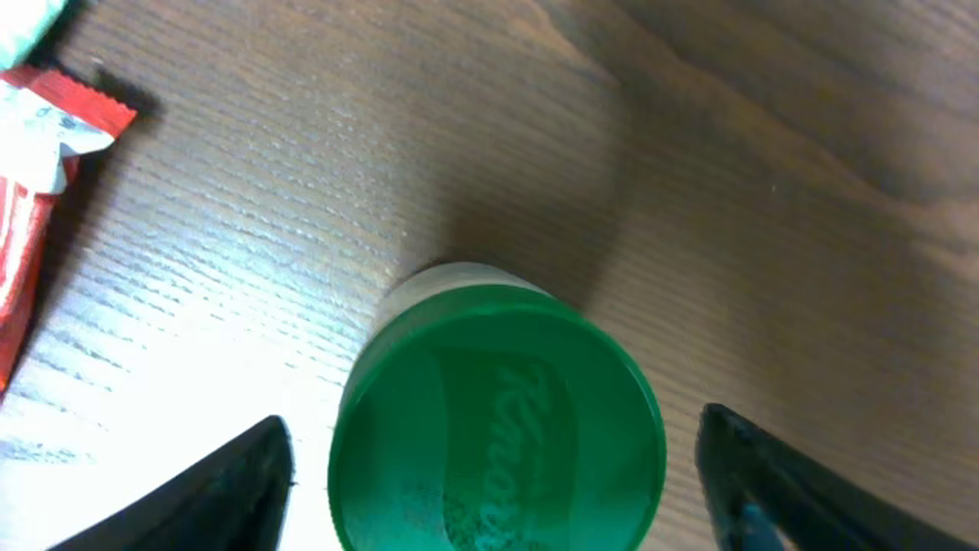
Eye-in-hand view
**If the red packet near (63, 121) were turned to face the green-lidded Kraft canister, would it be facing to the right or left in the photo?
A: right
B: left**
A: right

**For a person standing where the camera is and facing the same way, which hand, left or right, is farther from the red packet near (63, 121)?
A: left
B: right**
B: right

**If a scanner read this picture from top to bottom, which of the red packet near (63, 121) or the green-lidded Kraft canister would get scanned last?
A: the green-lidded Kraft canister
B: the red packet**
A: the green-lidded Kraft canister

